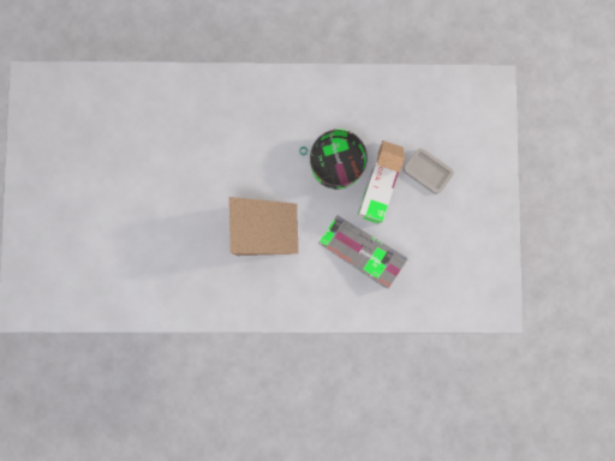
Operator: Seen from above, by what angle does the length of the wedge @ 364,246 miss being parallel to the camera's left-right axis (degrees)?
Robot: 34
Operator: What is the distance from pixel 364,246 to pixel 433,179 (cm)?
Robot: 19.2
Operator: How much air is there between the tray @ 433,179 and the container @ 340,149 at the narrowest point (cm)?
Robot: 7.9
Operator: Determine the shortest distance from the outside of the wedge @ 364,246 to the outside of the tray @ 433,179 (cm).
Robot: 14.1
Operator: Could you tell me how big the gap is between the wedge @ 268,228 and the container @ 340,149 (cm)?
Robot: 6.0
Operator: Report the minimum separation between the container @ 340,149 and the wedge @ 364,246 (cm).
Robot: 5.0
